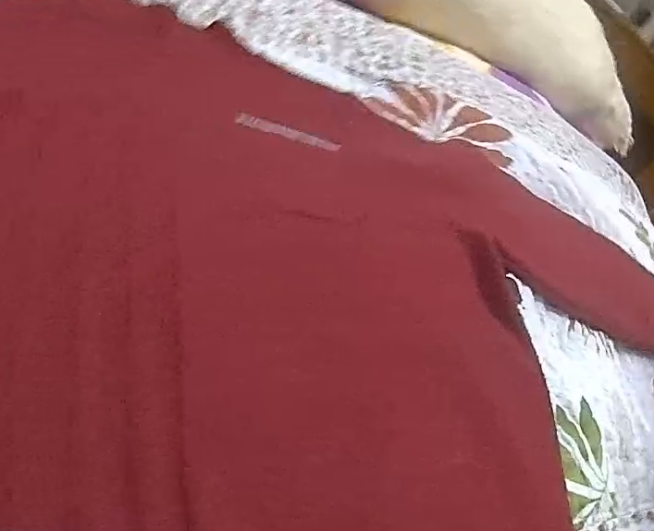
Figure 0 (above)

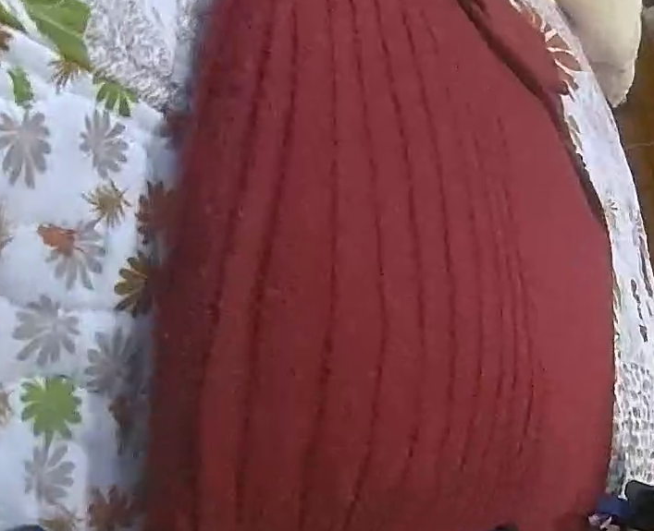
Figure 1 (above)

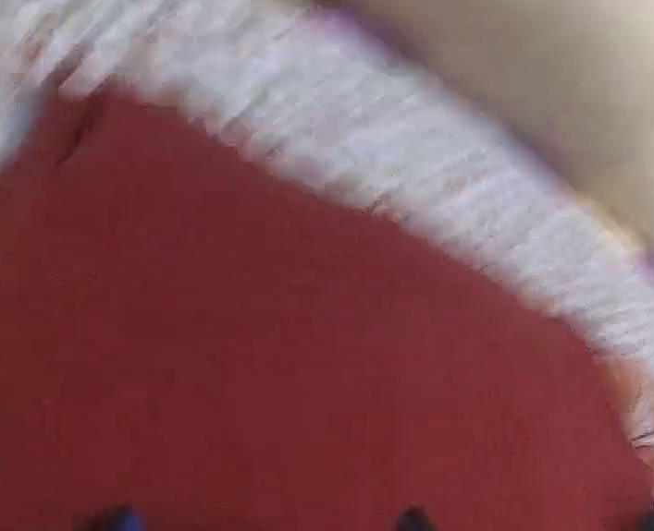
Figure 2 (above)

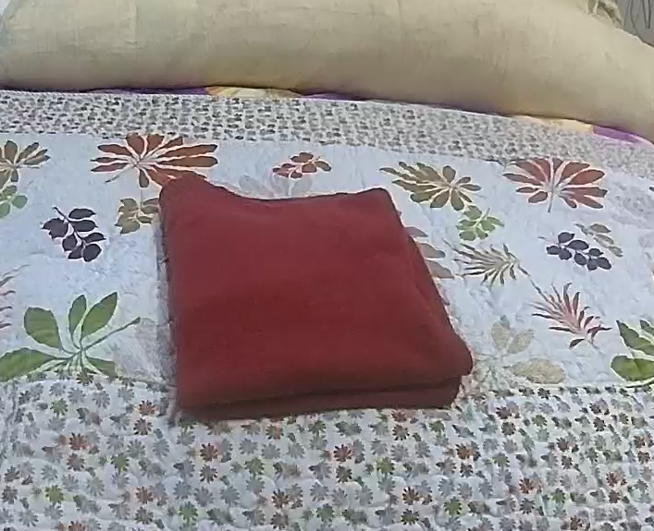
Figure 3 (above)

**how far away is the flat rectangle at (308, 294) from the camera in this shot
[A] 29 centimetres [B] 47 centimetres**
[B]

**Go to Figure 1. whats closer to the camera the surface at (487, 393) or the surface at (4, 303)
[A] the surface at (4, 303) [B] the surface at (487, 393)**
[A]

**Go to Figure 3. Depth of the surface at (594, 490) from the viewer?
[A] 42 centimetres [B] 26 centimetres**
[A]

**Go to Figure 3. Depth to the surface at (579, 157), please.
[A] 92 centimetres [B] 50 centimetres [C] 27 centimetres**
[A]

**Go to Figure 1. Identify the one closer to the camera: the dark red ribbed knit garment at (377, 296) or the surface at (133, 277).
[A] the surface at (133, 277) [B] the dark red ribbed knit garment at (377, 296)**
[A]

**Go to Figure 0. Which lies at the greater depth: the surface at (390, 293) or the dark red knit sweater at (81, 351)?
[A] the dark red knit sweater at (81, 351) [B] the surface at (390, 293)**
[B]

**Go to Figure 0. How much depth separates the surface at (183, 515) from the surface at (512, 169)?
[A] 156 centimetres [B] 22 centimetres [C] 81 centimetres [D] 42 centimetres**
[D]

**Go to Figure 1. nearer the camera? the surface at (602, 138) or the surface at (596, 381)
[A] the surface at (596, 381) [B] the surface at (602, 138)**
[A]

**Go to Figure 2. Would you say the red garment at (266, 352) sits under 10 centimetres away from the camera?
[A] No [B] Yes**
[A]

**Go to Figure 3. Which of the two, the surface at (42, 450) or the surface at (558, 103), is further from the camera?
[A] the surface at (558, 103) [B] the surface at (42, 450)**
[A]

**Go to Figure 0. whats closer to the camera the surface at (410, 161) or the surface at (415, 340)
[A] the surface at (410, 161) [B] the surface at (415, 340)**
[B]

